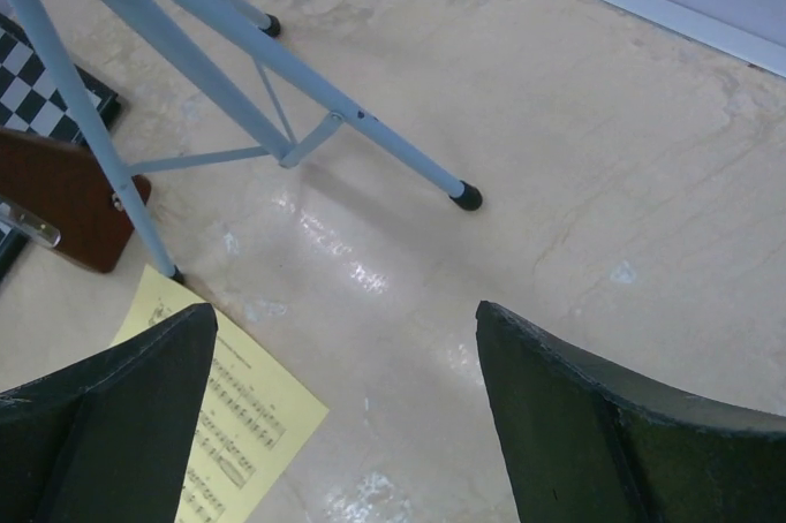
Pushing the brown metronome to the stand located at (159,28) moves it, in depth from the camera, closer
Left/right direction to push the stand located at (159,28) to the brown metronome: left.
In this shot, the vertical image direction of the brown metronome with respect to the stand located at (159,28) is down.
